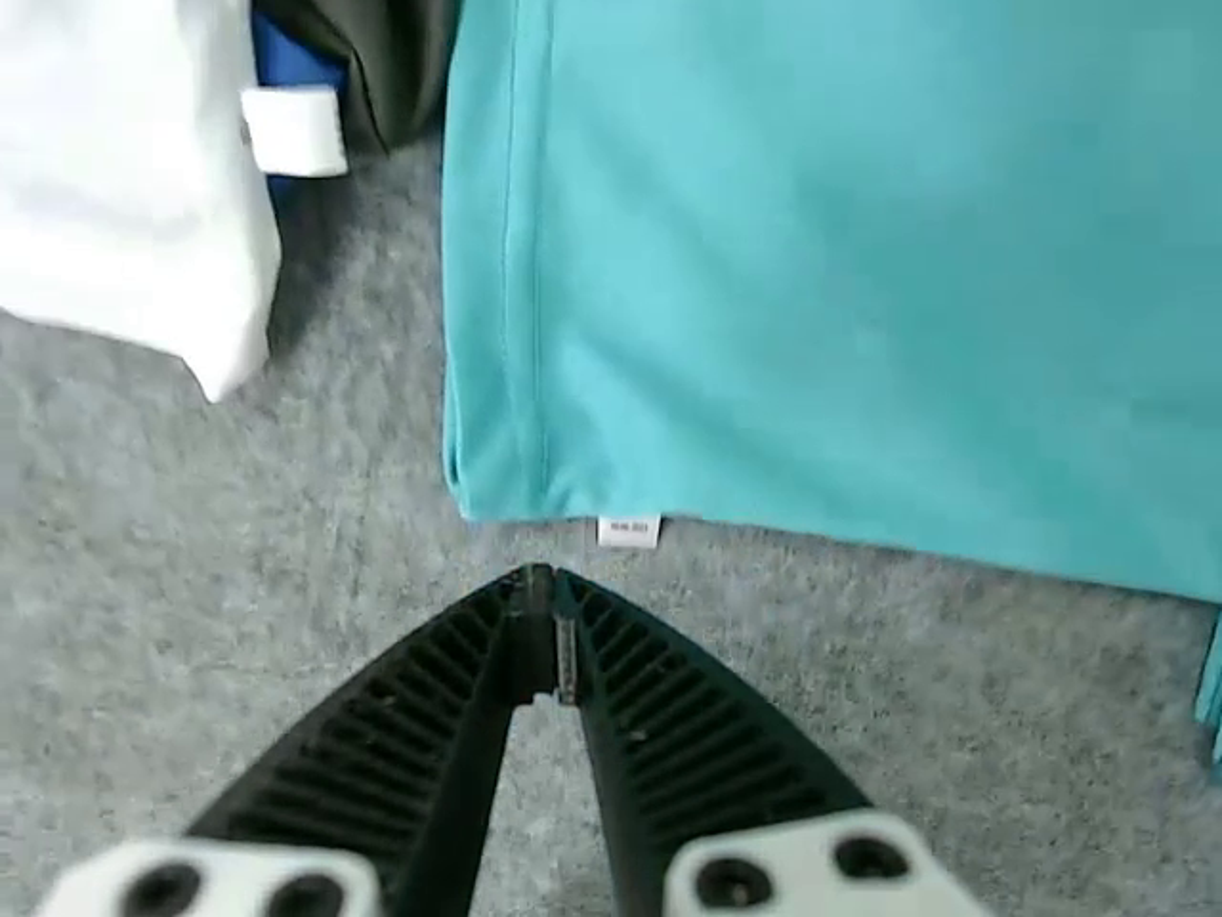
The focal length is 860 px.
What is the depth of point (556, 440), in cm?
19.5
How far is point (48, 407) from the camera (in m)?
0.20
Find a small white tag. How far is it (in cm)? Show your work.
Location: (625, 532)
Opposite edges: (596, 532), (659, 532)
Apparent size = 659 - 596 = 63 px
Physical size ~ 1.5 cm
Depth = focal length * physical size / apparent size = 860 * 1.5 / 63 = 20.5 cm
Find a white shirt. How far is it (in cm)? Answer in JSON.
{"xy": [115, 193], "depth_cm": 15.8}
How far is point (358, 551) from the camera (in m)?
0.21
